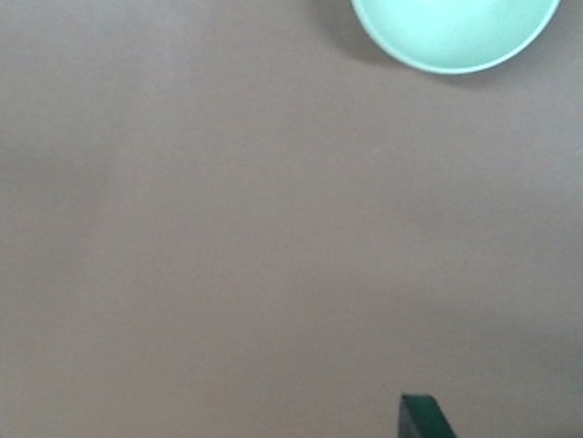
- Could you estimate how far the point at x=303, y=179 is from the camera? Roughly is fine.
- Approx. 511 millimeters.
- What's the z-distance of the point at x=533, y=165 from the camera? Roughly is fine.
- Approx. 506 millimeters.
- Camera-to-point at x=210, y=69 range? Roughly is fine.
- Approx. 495 millimeters.
